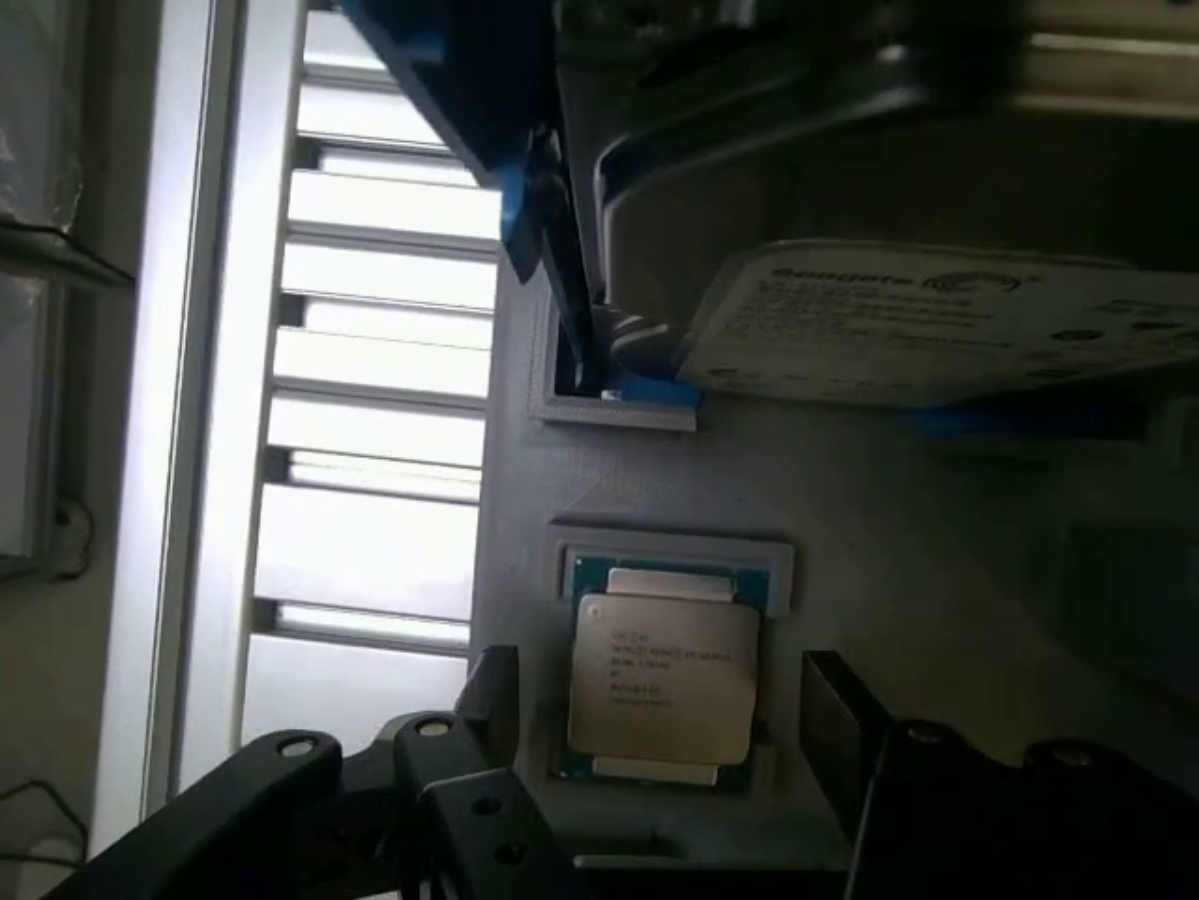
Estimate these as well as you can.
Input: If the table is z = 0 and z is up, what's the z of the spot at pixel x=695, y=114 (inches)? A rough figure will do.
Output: 5 in
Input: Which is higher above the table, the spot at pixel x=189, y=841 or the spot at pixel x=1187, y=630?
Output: The spot at pixel x=189, y=841
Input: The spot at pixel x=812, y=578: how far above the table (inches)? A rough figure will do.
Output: 0 in
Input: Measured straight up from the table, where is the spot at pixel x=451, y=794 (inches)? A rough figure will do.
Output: 4 in
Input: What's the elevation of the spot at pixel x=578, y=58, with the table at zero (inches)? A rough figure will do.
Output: 6 in
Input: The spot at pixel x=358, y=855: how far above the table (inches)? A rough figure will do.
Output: 4 in
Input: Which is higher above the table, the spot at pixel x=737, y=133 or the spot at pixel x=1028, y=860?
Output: The spot at pixel x=737, y=133
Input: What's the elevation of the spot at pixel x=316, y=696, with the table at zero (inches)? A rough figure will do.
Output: 0 in
